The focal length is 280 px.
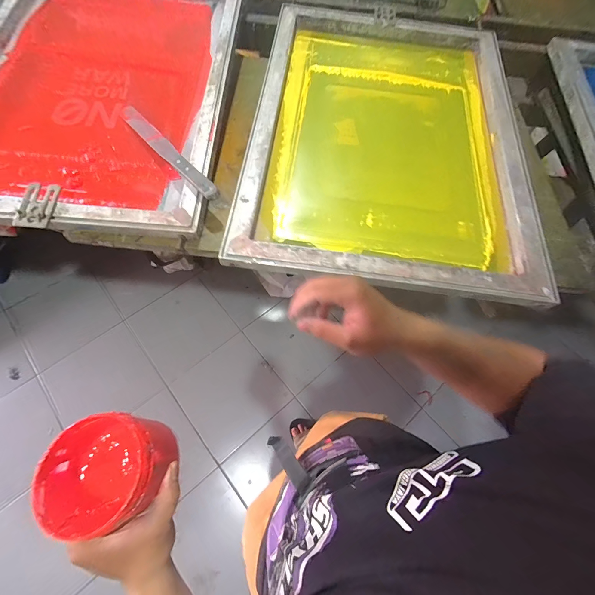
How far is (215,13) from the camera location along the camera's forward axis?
0.682m

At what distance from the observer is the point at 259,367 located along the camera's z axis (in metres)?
1.306

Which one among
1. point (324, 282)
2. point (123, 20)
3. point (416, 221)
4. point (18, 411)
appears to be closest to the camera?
point (324, 282)

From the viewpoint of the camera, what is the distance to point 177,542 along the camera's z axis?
1.004 m

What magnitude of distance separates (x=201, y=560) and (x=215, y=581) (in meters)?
0.080

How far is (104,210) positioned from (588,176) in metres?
0.925

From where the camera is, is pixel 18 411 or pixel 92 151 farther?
pixel 18 411

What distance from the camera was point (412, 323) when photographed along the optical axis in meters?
0.287

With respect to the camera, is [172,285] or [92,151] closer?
[92,151]

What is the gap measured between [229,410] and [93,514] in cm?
105.0

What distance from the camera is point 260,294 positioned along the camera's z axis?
4.889 feet

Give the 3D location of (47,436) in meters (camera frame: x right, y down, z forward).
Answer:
(-1.030, 0.572, 1.148)

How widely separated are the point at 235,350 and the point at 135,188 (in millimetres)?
952

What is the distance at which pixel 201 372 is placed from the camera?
129.9 cm

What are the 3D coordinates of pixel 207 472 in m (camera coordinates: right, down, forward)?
(-0.359, 0.691, 1.108)

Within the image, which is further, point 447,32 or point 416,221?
point 447,32

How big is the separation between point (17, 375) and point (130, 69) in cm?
135.8

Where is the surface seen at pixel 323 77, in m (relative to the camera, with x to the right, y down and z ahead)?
(0.060, -0.506, 0.660)

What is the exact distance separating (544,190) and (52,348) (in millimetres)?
1855

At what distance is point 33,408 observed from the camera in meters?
1.189

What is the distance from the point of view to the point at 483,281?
44.9cm

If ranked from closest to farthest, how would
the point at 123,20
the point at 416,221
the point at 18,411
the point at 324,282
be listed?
1. the point at 324,282
2. the point at 416,221
3. the point at 123,20
4. the point at 18,411

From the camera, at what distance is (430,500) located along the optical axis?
0.688 ft
